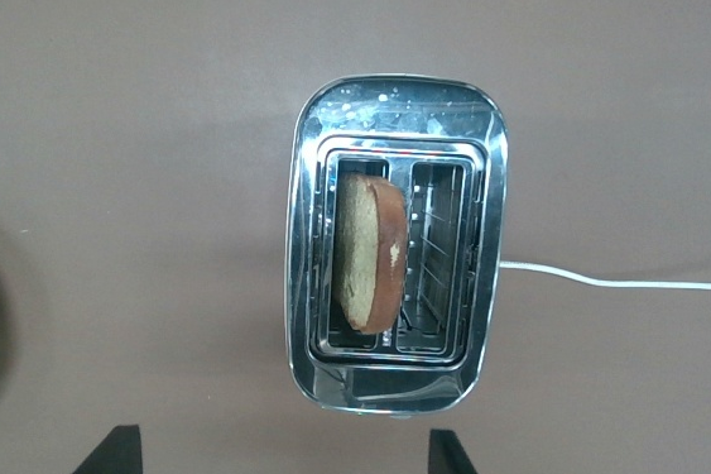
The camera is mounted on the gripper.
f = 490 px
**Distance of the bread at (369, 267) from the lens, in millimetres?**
319 millimetres or so.

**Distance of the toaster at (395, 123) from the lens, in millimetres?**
332 millimetres or so.

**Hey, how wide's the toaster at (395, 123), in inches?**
Somewhere near 6.1 inches.

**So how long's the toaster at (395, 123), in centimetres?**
Probably 24.9 centimetres.

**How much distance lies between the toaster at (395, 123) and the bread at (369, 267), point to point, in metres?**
roughly 0.101 metres

